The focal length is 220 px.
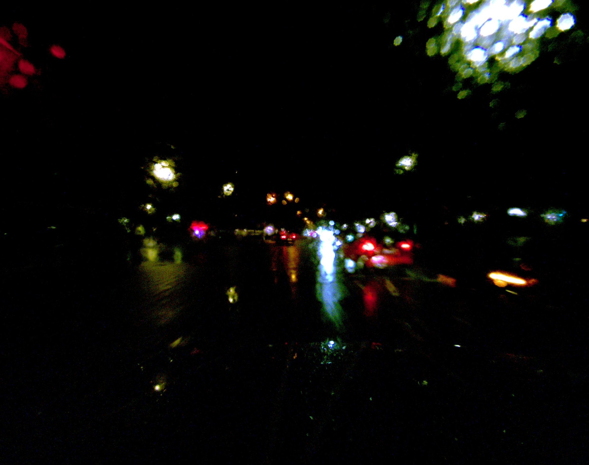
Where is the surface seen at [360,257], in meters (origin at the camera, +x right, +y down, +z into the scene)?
(2.21, 0.83, 7.18)

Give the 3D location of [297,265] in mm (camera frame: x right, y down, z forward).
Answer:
(134, 1533, 9886)

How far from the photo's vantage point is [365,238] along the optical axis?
733 cm

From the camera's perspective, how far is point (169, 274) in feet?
27.9

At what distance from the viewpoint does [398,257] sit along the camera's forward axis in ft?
23.0

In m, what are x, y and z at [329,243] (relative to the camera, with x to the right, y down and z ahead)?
(3.55, 1.17, 21.93)

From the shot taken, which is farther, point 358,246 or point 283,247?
point 283,247

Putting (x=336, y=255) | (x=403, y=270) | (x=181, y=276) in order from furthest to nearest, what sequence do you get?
(x=336, y=255) → (x=181, y=276) → (x=403, y=270)

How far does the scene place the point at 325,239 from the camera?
27.4m

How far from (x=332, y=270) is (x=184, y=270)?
6.36m

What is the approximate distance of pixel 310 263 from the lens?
10.6 metres

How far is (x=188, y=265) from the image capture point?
1104 cm

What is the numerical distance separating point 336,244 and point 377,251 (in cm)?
1378

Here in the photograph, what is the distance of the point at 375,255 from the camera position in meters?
7.04

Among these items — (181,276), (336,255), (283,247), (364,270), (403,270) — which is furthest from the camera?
(283,247)

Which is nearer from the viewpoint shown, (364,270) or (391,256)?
(391,256)

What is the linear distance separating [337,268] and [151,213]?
71.9m

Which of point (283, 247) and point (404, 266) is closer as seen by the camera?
point (404, 266)

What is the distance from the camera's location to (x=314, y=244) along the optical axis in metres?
22.1

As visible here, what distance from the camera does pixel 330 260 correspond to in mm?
11185

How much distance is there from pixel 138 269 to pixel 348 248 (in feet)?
30.9

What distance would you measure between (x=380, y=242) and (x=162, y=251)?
2023 centimetres

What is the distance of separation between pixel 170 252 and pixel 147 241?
992cm
